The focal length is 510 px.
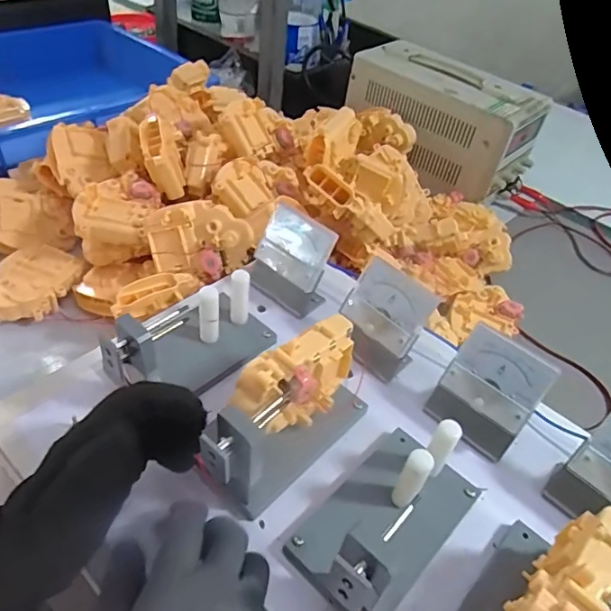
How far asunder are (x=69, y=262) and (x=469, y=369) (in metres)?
0.405

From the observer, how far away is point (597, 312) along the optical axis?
83.6cm

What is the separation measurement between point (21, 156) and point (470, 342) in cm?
58.3

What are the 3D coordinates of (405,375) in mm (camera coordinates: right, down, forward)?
(84, 58, 426)

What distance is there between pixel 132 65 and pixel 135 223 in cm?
59.0

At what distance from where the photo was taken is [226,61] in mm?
908

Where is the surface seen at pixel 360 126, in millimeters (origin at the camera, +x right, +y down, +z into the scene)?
(78, -257, 734)

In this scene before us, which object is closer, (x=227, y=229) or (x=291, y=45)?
(x=227, y=229)

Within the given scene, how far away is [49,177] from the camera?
57.2 centimetres

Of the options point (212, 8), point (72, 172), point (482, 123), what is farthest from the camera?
point (212, 8)

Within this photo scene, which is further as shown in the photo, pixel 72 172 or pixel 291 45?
pixel 291 45

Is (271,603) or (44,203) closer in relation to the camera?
(271,603)

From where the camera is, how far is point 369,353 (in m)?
0.421

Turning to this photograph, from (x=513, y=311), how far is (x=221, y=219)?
325mm

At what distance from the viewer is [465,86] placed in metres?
0.687

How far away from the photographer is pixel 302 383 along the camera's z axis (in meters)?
0.306

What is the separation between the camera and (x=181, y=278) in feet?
1.553

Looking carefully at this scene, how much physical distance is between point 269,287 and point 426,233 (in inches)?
8.59

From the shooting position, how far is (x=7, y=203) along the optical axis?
0.547 m

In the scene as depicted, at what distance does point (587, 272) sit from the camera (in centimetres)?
84.1

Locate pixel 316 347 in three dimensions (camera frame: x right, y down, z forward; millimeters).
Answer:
(7, 27, 326)

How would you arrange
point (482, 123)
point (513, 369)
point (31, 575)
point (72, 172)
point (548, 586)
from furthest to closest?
point (482, 123)
point (72, 172)
point (513, 369)
point (31, 575)
point (548, 586)

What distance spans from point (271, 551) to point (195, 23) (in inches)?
38.93
